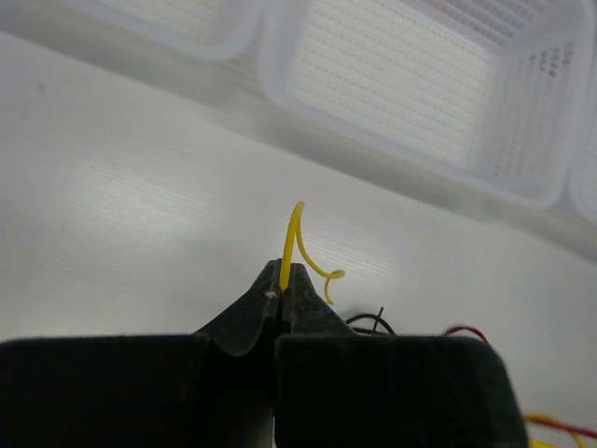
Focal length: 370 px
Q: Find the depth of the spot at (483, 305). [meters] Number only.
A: 0.484
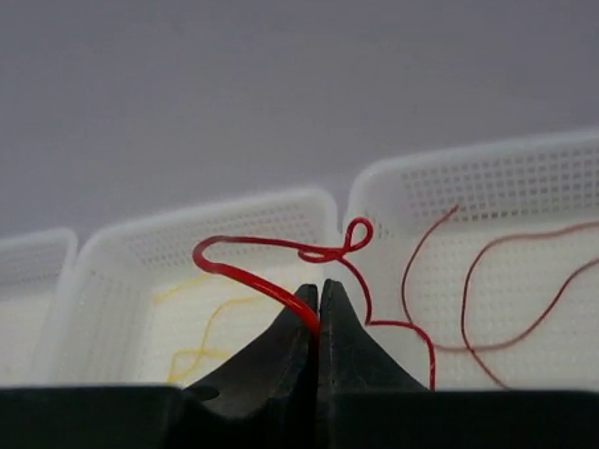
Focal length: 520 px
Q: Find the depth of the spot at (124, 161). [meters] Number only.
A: 0.562
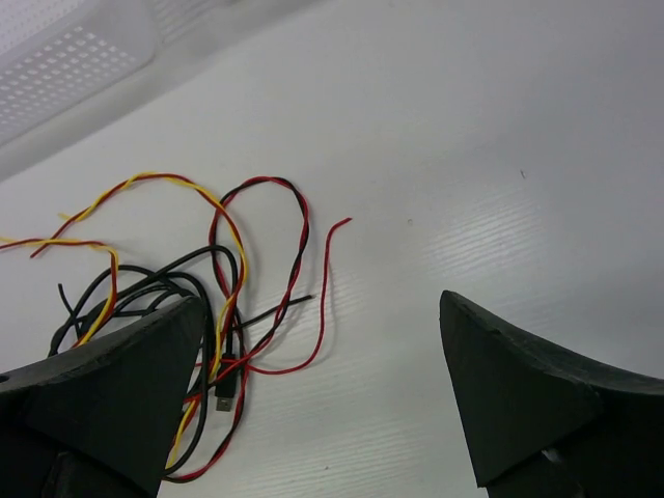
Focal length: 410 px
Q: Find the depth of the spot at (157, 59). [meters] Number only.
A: 0.409
